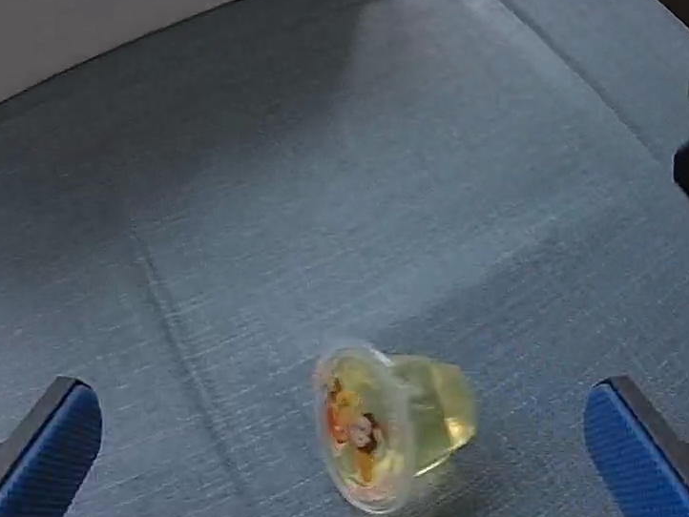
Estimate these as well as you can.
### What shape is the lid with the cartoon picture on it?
The lid is round.

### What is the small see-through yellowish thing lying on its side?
It looks like a small jelly cup with a printed lid.

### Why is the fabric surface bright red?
It isn't red; it's grayish blue.

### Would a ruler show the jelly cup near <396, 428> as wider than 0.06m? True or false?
false

